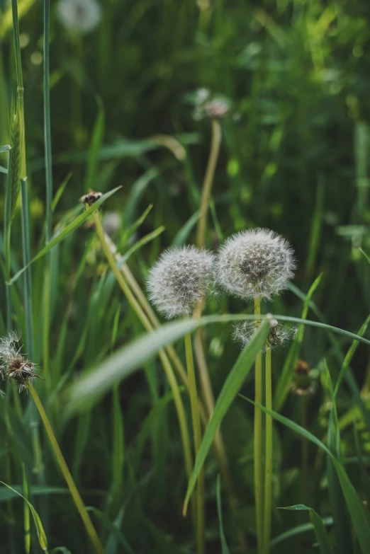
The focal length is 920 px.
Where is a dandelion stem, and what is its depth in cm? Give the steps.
Pixel: (161, 351)
Endpoints: (97, 214), (195, 511)
Size in pixels = √((195 - 97)² + (511 - 214)²) = 313 px
Actual size ≈ 21.0 cm
Depth = focal length × actual size / size in pixels = 920 × 21.0 / 313 = 61.7 cm
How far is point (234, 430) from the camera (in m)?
0.743
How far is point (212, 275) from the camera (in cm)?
54.0
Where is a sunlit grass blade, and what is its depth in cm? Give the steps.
Pixel: (227, 399)
Endpoints: (183, 511), (265, 320)
Size in pixels = √((265 - 183)² + (511 - 320)²) = 208 px
Actual size ≈ 10.4 cm
Depth = focal length × actual size / size in pixels = 920 × 10.4 / 208 = 46.0 cm
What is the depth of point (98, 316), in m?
0.697
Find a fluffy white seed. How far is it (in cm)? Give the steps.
Pixel: (254, 264)
Endpoints: (216, 272), (293, 257)
Size in pixels = √((293 - 216)² + (272 - 257)²) = 78 px
Actual size ≈ 4.4 cm
Depth = focal length × actual size / size in pixels = 920 × 4.4 / 78 = 51.9 cm
